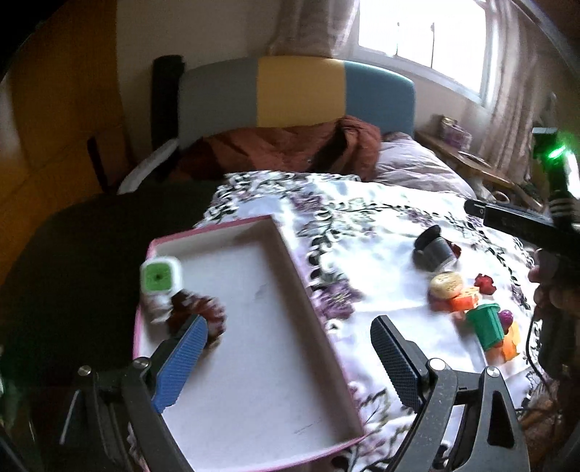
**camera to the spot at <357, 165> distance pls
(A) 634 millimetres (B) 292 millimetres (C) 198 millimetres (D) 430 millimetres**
A

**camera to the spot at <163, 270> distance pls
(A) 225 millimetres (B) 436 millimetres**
A

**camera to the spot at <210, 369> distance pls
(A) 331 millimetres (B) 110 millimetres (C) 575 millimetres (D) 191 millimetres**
D

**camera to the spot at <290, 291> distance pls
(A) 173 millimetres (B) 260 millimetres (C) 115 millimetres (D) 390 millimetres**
B

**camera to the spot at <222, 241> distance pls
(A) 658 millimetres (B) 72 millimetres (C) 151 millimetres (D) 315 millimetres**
D

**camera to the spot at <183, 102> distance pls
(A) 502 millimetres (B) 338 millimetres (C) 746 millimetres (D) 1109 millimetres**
C

